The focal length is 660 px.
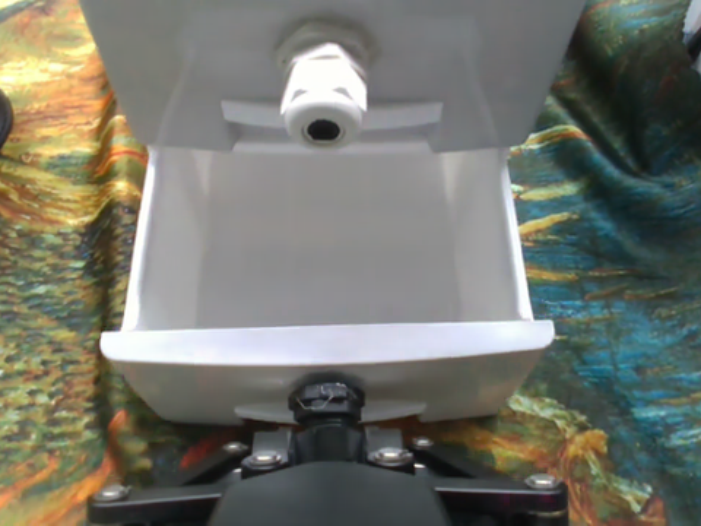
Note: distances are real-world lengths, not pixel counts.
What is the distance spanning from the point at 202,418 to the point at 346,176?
7.10 inches

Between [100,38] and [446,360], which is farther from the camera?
[100,38]

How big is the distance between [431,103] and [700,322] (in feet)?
0.648

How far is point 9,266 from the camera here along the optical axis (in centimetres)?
36.1

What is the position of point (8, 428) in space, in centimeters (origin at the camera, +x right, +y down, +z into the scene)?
(-16.6, 8.0, 32.0)

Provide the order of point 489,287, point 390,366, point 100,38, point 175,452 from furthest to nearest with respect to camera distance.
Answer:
point 175,452 → point 489,287 → point 100,38 → point 390,366

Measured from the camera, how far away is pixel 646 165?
0.371 metres

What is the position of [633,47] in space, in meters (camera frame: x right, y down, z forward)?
(0.153, -0.117, 0.361)

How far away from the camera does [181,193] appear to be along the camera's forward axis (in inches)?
12.75

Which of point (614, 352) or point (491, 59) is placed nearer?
point (491, 59)

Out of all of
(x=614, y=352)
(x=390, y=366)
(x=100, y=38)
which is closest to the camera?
(x=390, y=366)

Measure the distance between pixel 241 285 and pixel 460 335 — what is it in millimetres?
177

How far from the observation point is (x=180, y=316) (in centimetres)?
31.2

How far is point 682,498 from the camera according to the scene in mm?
311

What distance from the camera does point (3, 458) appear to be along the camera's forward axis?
313mm

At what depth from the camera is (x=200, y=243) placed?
14.19 inches

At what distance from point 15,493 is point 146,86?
19.7 centimetres

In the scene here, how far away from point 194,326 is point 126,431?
6.1 cm

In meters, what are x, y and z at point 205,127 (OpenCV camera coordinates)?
(-0.060, -0.056, 0.272)

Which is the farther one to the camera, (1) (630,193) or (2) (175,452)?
(1) (630,193)

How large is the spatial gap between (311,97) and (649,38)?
235 millimetres

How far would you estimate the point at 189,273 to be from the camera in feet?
1.124

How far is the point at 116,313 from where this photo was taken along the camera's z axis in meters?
0.342
